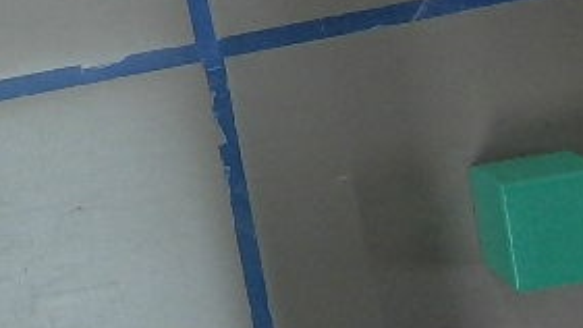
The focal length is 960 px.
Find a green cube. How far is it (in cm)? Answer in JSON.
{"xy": [548, 221], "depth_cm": 42.2}
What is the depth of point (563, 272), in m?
0.424
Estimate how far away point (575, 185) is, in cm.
42.1
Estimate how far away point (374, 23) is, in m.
0.464
